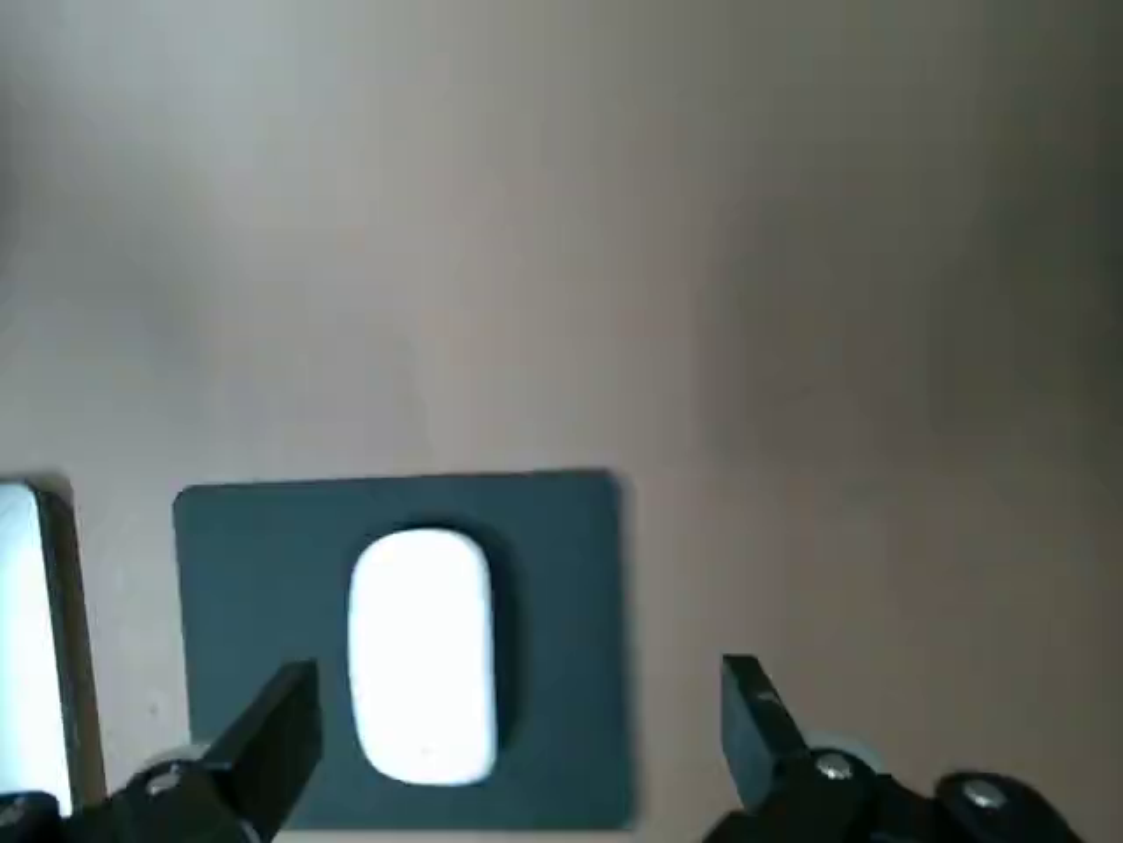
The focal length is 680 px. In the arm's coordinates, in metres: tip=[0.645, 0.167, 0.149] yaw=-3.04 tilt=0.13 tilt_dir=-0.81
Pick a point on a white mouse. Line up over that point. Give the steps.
White mouse: at (418, 606)
Where the gripper would land: (571, 542)
Gap right in the image ≈ -0.066 m
Gap up in the image ≈ -0.025 m
Image right, in the arm's axes = (cos(yaw), sin(yaw)) = (cos(-3.04), sin(-3.04)) = (-0.995, -0.101)
Image up, in the arm's axes = (-sin(yaw), cos(yaw)) = (0.101, -0.995)
Move = gap right · image right + gap up · image up = -0.066 · (-0.995, -0.101) + (-0.025) · (0.101, -0.995) = (0.063, 0.032) m
Target = tip + move = (0.645, 0.167) + (0.063, 0.032) = (0.708, 0.199) m
Distance to move = √(0.063² + 0.032²) = 0.071 m
Already lined up (within 0.02 m)? 0.071 ≥ 0.02, so no
